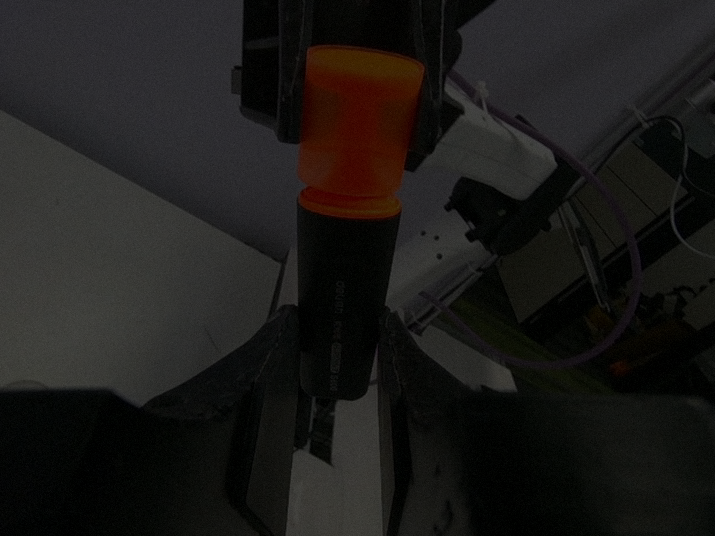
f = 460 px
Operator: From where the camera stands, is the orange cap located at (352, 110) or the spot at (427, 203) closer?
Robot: the orange cap located at (352, 110)
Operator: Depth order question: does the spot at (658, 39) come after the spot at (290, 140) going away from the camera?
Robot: yes
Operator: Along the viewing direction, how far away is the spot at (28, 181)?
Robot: 61.1 cm
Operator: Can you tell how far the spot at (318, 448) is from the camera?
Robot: 61.3 cm
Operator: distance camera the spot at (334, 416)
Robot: 66.5 cm
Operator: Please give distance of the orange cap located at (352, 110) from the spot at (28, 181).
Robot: 68.2 cm
